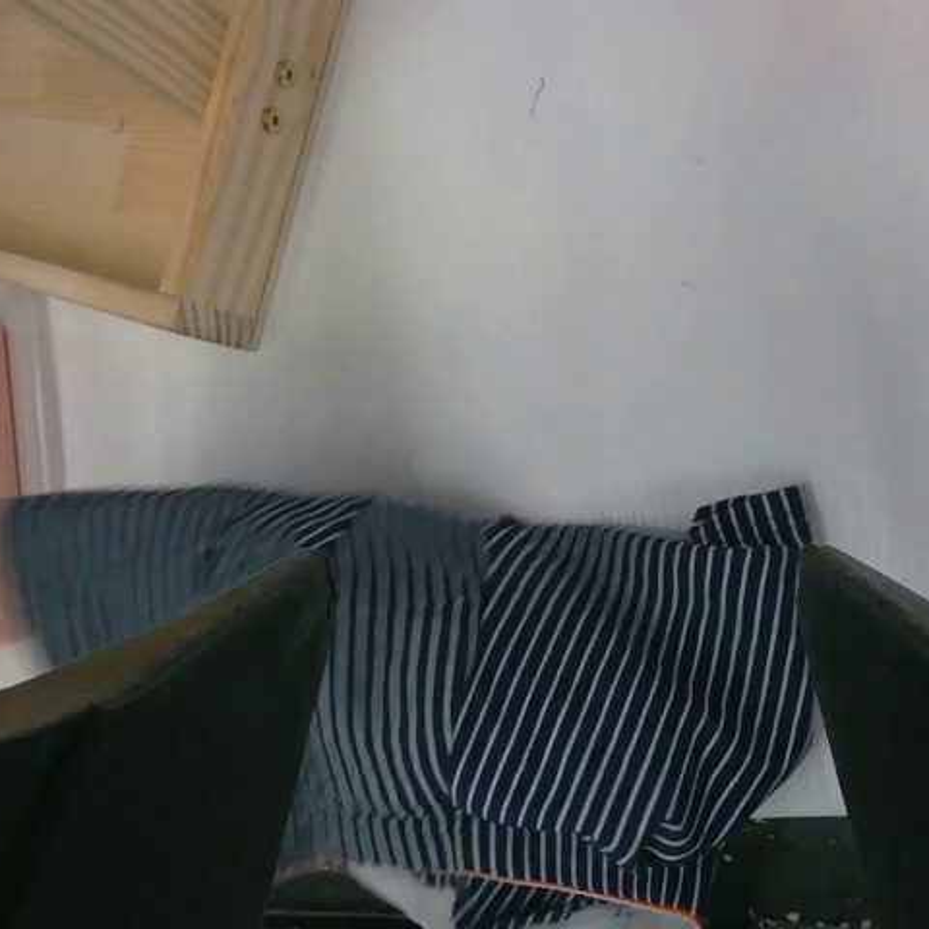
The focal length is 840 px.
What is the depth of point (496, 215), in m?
0.37
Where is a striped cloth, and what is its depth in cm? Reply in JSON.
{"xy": [564, 701], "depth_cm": 30.7}
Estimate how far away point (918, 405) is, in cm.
29.4
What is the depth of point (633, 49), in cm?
34.6
